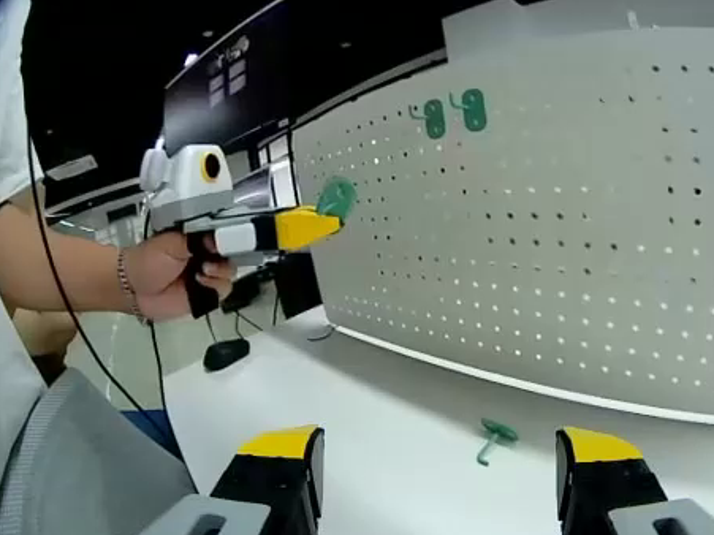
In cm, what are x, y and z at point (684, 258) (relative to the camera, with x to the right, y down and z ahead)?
(26.1, -0.9, 17.4)

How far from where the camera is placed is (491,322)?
35.4cm

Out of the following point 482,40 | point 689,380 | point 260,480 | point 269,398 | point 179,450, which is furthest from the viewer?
point 482,40

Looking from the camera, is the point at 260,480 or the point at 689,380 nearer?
the point at 260,480

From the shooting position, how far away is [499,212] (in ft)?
1.014

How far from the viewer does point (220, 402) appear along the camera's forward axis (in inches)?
17.99

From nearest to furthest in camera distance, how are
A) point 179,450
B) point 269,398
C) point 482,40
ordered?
point 179,450, point 269,398, point 482,40

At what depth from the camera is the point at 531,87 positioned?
0.242m

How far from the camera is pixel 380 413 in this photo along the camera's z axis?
14.52 inches

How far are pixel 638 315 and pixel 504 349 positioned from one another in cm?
16.3

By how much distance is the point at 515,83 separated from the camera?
252mm

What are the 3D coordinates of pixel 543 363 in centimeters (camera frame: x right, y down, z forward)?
(19.9, 10.6, 31.2)

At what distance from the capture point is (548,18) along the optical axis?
6.108ft

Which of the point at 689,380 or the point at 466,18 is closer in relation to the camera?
the point at 689,380

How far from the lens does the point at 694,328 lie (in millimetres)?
174

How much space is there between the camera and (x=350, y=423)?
0.363 meters

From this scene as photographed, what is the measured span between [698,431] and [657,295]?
0.158 metres

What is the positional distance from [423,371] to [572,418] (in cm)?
21.2

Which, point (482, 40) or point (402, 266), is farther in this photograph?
point (482, 40)

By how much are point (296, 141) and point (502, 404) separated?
1.716 ft

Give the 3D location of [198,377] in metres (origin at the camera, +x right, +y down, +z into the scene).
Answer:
(-0.302, 0.194, 0.548)

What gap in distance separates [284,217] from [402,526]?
10.28 inches

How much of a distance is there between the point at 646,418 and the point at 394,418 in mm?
281
